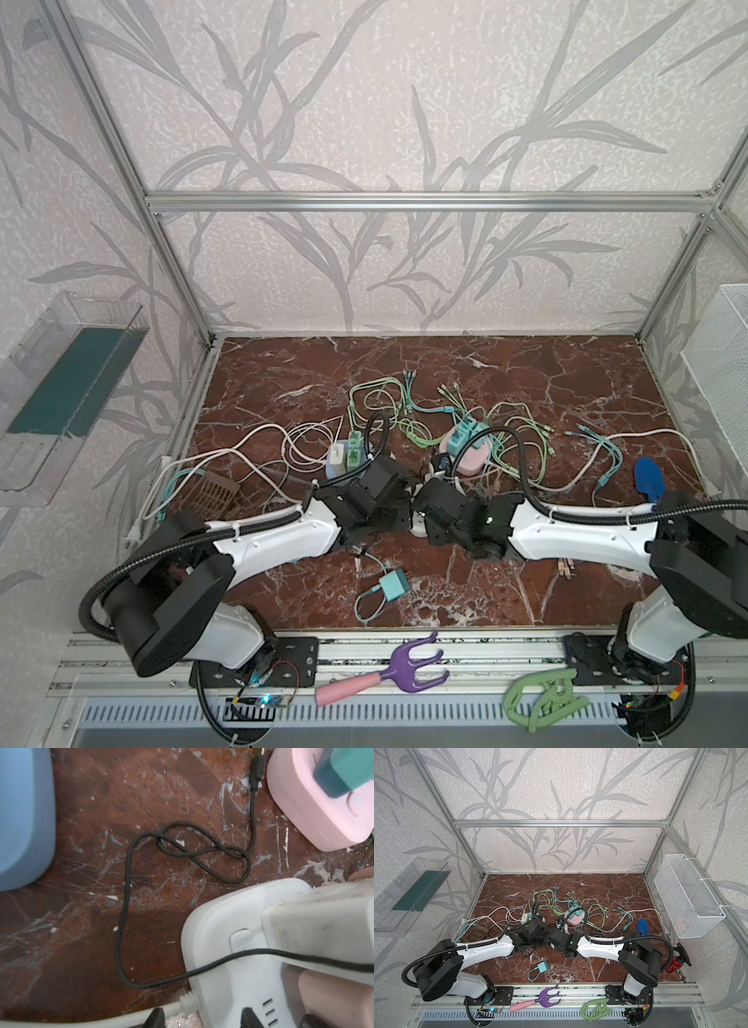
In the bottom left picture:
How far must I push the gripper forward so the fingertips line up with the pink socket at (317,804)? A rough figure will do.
4 inches

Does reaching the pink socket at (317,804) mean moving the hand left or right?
right

